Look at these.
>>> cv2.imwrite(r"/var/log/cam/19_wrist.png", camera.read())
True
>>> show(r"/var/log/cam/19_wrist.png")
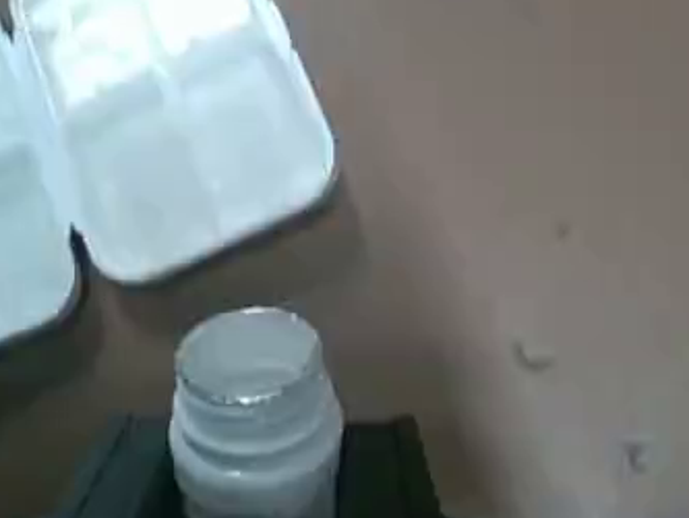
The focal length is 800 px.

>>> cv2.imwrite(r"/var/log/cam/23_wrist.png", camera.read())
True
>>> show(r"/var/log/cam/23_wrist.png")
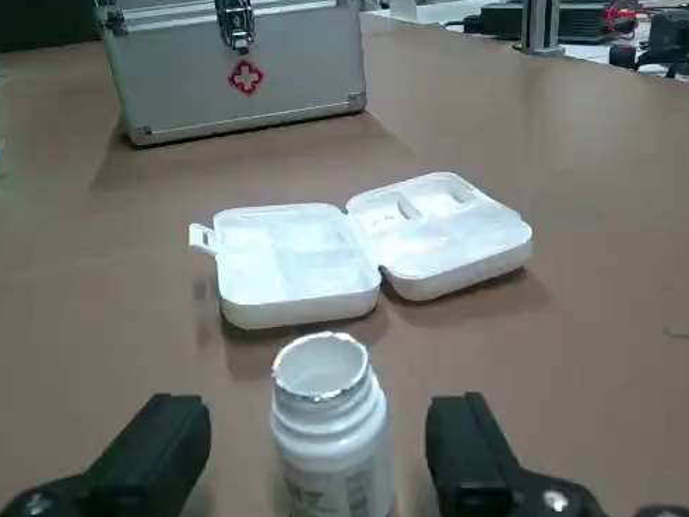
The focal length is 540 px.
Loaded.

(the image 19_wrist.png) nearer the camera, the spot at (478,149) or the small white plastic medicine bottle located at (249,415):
the small white plastic medicine bottle located at (249,415)
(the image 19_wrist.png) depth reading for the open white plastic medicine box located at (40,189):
23cm
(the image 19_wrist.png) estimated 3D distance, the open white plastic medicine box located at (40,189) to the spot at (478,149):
13cm
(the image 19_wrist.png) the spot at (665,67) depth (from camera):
23cm
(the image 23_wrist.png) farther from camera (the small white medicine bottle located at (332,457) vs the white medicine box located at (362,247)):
the white medicine box
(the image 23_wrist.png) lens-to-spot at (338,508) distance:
15cm
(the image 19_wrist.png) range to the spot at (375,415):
22cm
